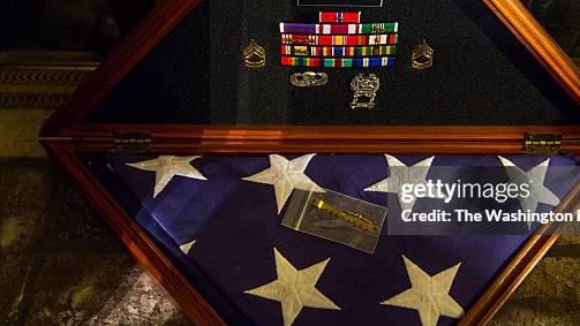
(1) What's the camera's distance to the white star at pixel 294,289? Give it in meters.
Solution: It's about 0.774 meters away.
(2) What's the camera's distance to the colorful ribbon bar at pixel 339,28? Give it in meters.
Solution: It's about 0.771 meters away.
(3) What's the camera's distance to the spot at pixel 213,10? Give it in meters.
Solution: It's about 0.760 meters away.
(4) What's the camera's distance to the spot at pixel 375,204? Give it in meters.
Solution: It's about 0.827 meters away.
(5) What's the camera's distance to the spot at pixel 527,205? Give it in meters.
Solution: It's about 0.828 meters away.
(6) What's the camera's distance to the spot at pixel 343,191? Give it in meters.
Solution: It's about 0.835 meters away.
